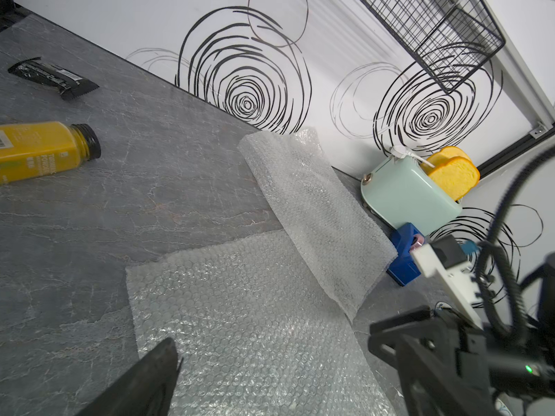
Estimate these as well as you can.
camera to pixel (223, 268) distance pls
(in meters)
approx. 0.319 meters
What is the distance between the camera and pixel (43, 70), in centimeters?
approx. 31.0 centimeters
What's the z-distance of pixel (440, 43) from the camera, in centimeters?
approx. 47.4 centimeters
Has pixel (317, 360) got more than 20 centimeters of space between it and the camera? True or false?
true
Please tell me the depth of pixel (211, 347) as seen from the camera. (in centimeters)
approx. 26.5 centimeters
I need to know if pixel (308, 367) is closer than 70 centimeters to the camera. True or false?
true
